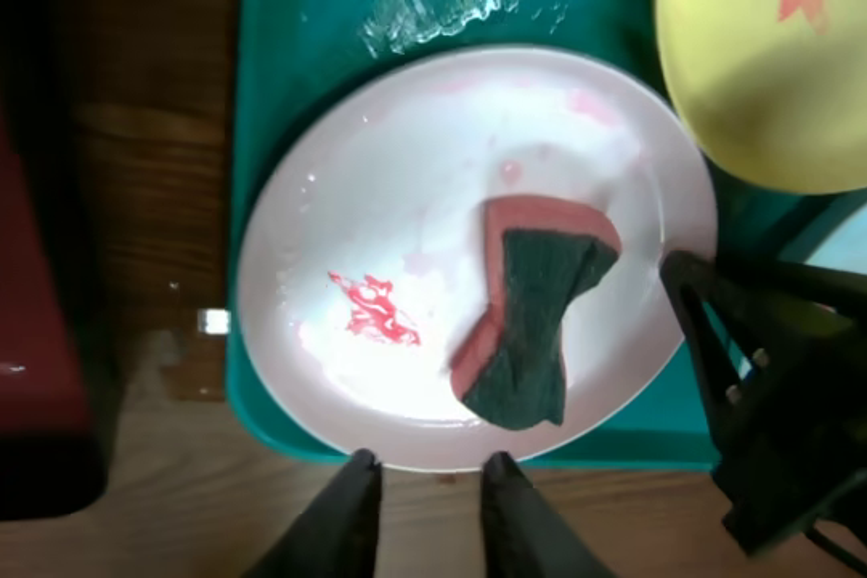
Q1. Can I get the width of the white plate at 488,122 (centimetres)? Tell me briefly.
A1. Just about 18.1 centimetres.

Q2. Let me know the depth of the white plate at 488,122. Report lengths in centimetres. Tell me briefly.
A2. 18.5 centimetres, roughly.

